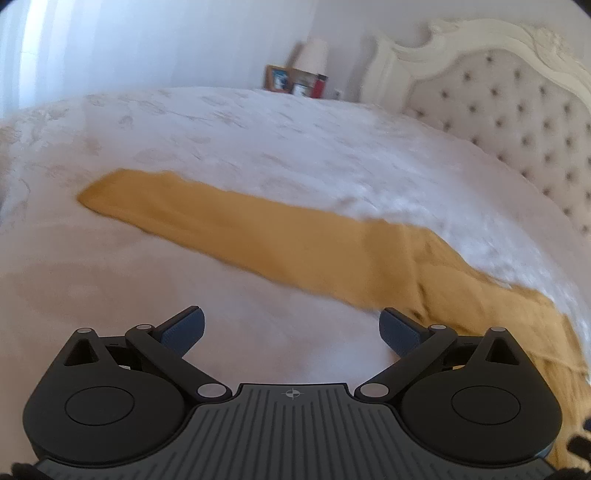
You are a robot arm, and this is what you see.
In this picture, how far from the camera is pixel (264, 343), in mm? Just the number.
147

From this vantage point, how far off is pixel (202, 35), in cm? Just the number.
89.8

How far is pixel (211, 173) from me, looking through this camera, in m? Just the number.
0.269

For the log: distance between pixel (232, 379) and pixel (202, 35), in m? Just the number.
1.341

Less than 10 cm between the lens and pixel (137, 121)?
no

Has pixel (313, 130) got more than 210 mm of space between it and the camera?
yes

